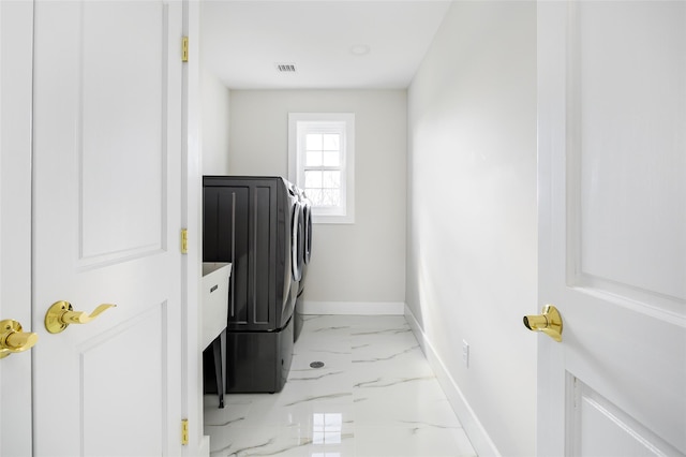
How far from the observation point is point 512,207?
1.44 meters

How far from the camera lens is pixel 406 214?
397 cm

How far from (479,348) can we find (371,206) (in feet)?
7.92

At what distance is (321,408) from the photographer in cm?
212

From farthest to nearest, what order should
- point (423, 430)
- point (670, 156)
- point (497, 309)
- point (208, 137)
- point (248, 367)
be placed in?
point (208, 137), point (248, 367), point (423, 430), point (497, 309), point (670, 156)

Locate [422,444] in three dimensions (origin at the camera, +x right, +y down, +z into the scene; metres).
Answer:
(0.39, 1.05, 1.80)

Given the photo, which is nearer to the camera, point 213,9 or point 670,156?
point 670,156

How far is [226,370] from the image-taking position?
7.43ft

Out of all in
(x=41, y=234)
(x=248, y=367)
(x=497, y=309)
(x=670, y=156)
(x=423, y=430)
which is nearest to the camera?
(x=670, y=156)

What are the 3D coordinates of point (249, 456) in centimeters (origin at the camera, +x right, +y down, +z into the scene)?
(-43, 105, 170)

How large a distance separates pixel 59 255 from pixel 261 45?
2636mm

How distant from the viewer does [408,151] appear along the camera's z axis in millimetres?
3834

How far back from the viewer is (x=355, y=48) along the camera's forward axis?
297cm

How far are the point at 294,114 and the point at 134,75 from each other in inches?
119

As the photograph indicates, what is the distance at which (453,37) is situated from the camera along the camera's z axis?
2.26 m

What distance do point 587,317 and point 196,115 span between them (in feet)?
4.58

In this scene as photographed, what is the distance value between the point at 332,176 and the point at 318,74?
3.53 feet

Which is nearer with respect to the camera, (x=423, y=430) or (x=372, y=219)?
(x=423, y=430)

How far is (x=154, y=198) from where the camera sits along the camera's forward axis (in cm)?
117

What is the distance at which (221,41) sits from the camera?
2.87 metres

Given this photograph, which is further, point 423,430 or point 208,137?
point 208,137

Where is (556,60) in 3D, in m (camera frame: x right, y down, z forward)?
(0.43, -0.34, 0.75)

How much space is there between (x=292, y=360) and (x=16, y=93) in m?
2.44
